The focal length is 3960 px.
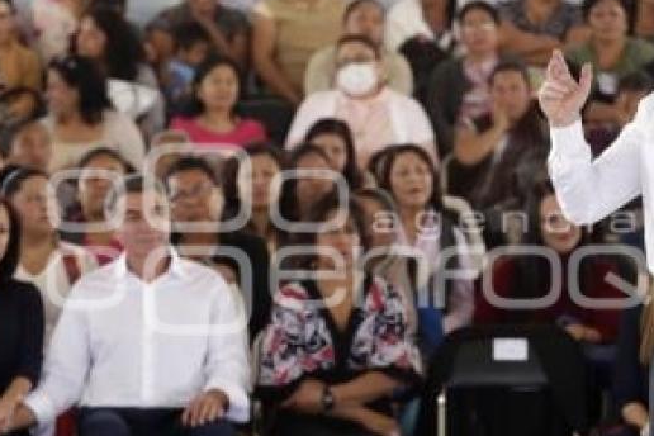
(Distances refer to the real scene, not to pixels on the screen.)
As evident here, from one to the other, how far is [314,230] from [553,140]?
443cm

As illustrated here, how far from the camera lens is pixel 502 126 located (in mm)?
15190

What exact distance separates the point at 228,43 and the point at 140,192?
488 centimetres

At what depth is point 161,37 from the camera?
653 inches

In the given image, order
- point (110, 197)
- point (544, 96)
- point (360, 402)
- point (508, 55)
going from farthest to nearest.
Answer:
point (508, 55)
point (110, 197)
point (360, 402)
point (544, 96)

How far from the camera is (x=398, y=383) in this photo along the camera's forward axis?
38.2 ft

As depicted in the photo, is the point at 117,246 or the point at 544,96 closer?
the point at 544,96

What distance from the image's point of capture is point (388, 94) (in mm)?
15551

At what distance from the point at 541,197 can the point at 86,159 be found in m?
1.92

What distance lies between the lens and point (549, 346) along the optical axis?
1173 cm

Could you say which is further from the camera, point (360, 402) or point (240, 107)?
point (240, 107)

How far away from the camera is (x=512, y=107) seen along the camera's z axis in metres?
15.2

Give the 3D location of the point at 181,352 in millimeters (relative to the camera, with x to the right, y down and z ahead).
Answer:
(-423, 393, 11535)

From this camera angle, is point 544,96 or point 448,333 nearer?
point 544,96

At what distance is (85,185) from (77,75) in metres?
1.38

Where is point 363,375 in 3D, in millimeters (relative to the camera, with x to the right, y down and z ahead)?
(106, 463, 11620)

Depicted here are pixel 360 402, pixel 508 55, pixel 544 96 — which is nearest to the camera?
pixel 544 96

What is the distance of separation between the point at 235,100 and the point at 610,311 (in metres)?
3.09

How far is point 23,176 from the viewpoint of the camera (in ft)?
44.0

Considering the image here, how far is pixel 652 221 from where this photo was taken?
764 cm

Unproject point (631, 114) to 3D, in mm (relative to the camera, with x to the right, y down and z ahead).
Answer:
(1173, -398, 15209)

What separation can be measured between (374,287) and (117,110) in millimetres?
3853

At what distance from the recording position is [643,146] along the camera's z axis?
24.9ft
